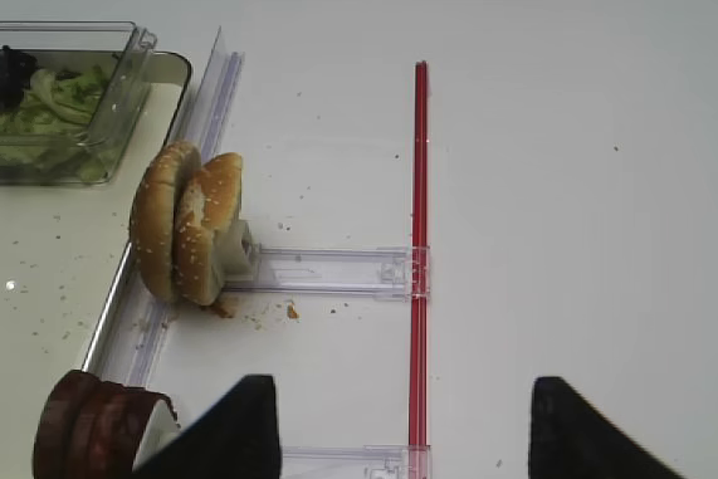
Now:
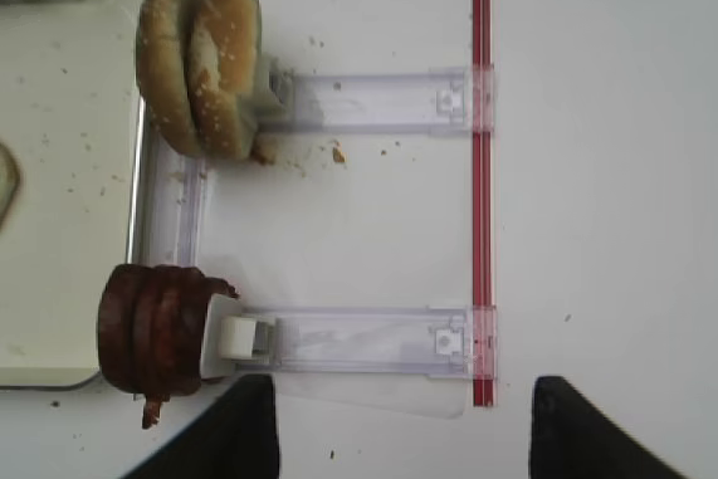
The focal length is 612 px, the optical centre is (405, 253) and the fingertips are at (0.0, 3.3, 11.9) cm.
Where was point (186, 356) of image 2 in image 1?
[120, 460]
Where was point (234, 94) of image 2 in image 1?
[212, 230]
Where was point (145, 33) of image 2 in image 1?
[148, 180]
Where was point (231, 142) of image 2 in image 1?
[202, 277]
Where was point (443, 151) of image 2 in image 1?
[386, 313]
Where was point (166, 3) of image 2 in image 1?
[170, 160]
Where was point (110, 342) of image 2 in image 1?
[46, 438]
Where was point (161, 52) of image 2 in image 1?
[158, 192]
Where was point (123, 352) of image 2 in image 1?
[58, 455]
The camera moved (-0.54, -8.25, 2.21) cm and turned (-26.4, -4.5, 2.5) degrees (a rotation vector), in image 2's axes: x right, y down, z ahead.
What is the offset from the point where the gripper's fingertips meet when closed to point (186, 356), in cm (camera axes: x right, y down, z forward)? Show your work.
In image 1: (120, 460)
Lens distortion: small
With the camera's turn undone = (120, 460) rotated by (26.4, 4.5, -2.5) degrees = (191, 179)
Parallax in y = 179 - 356 = -177 px
Pixels from centre = 179 - 253 = -74 px
Depth = (focal length · move down - pixels from centre · move ahead) / parallax = (612 · (-8.25) - (-74) · 2.21) / (-177) = (-5049 - (-163.54)) / (-177) = -4885.46 / (-177) = 27.6 cm
Right of the camera = (x - centre x) · depth / focal length = (186 - 405) · 27.6 / 612 = -9.9 cm
Down from the camera = (y - centre y) · depth / focal length = (356 - 253) · 27.6 / 612 = 4.6 cm
Offset = (right, down, depth) - fingertips = (-9.9, 4.6, 27.6) - (0.0, 3.3, 11.9) = (-9.9, 1.3, 15.7) cm
Between the fingers? no
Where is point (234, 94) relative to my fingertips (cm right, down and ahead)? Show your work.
In image 1: (212, 230)
Lens distortion: small
With the camera's turn undone = (212, 230) rotated by (26.4, 4.5, -2.5) degrees = (235, -67)
Parallax in y = -67 - 94 = -161 px
Pixels from centre = -67 - 253 = -320 px
Depth = (focal length · move down - pixels from centre · move ahead) / parallax = (612 · (-8.25) - (-320) · 2.21) / (-161) = (-5049 - (-707.2)) / (-161) = -4341.8 / (-161) = 27.0 cm
Right of the camera = (x - centre x) · depth / focal length = (234 - 405) · 27.0 / 612 = -7.5 cm
Down from the camera = (y - centre y) · depth / focal length = (94 - 253) · 27.0 / 612 = -7.0 cm
Offset = (right, down, depth) - fingertips = (-7.5, -7.0, 27.0) - (0.0, 3.3, 11.9) = (-7.5, -10.3, 15.1) cm
Between the fingers? no
